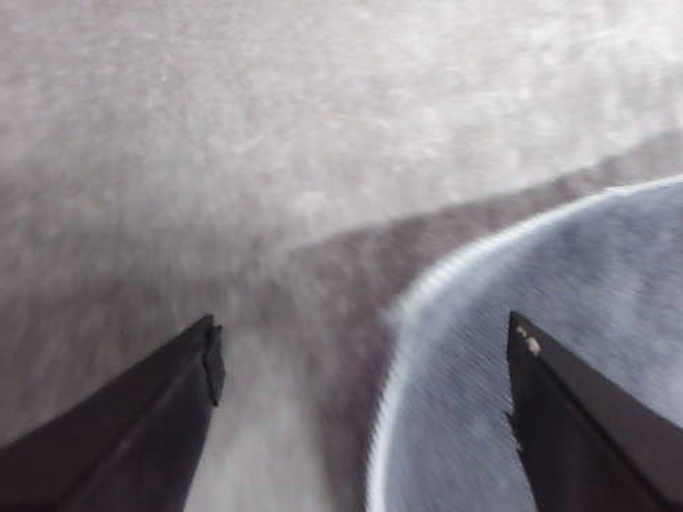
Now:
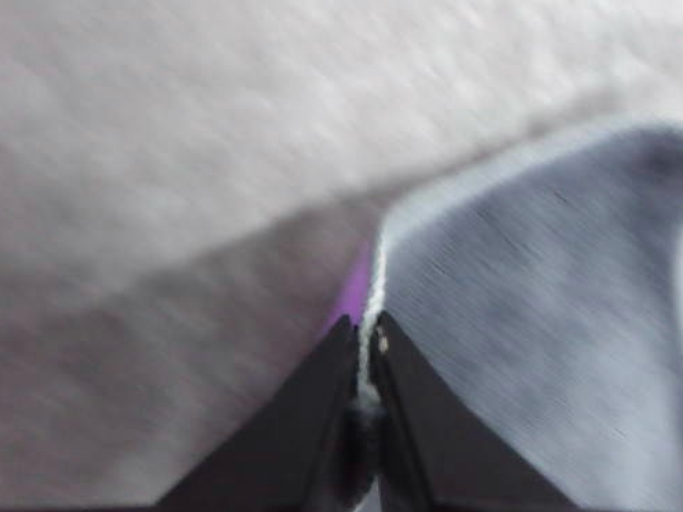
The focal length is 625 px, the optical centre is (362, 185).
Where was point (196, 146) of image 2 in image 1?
[331, 157]
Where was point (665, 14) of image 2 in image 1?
out of view
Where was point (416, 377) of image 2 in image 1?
on the gripper
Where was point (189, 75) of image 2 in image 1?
[326, 99]
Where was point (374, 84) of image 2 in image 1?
[467, 114]
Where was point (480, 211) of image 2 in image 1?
[560, 233]
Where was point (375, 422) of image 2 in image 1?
on the gripper
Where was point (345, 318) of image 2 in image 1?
on the gripper
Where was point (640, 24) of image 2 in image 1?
out of view
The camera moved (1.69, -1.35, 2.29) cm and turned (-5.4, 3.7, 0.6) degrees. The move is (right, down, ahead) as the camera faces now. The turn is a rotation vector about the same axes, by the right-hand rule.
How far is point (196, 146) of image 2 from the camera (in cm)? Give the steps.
In image 1: (331, 157)
Lens distortion: small
With the camera's turn undone = (331, 157) rotated by (5.4, -3.7, -0.6) degrees = (289, 98)
Disparity in x = 289 - 196 = 93 px
Pixels from centre = 289 - 362 = -73 px
Depth = (focal length * move right - pixels from centre * move ahead) / disparity = (625 * 1.69 - (-73) * 2.29) / 93 = (1056.25 - (-167.17)) / 93 = 1223.42 / 93 = 13.2 cm
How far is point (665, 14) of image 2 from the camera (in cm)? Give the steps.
In image 1: out of view, so can't triangulate
Depth: about 34.4 cm
